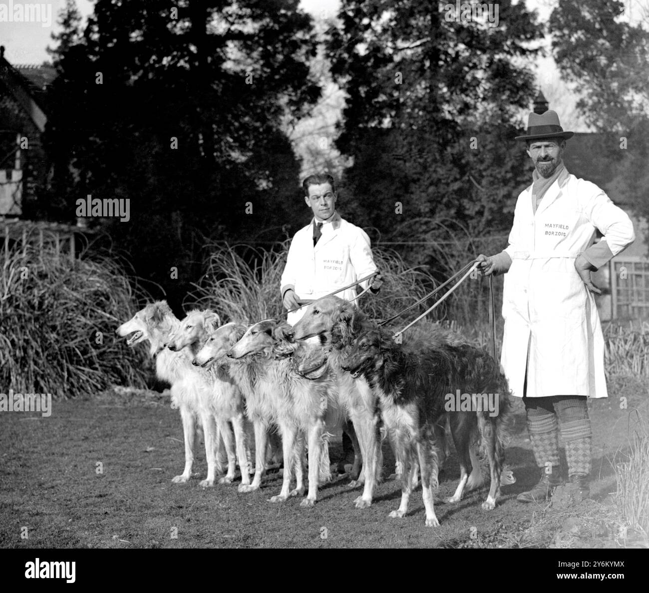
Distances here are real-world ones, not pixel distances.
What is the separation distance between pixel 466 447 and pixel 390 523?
1.16 meters

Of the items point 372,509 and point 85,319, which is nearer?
point 372,509

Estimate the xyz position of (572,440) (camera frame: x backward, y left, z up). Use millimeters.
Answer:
(-6113, -1899, -1102)

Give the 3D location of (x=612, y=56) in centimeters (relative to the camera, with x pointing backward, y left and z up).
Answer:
(-1534, -554, 462)

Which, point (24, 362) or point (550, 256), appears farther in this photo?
point (24, 362)

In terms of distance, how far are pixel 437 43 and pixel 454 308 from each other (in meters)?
4.87

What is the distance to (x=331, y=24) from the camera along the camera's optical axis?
14828 mm

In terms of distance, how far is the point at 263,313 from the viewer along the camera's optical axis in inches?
440

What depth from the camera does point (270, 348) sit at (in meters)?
6.96

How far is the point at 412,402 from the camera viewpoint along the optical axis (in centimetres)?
611

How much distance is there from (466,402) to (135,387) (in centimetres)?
759

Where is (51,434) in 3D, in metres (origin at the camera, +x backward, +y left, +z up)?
(-9.77, 3.35, -1.69)

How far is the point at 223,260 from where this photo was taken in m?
13.8

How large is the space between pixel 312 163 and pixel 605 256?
9.74 meters

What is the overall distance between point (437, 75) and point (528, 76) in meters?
1.71

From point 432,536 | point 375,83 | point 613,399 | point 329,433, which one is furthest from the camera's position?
point 375,83

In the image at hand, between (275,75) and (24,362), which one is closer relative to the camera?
(24,362)

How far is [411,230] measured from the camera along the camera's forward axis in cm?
1481

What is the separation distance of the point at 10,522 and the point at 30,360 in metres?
6.37

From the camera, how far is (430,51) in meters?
14.5

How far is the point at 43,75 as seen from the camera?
1454 centimetres

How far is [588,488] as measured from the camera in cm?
612

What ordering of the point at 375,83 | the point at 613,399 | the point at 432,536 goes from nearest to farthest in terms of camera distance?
the point at 432,536 < the point at 613,399 < the point at 375,83
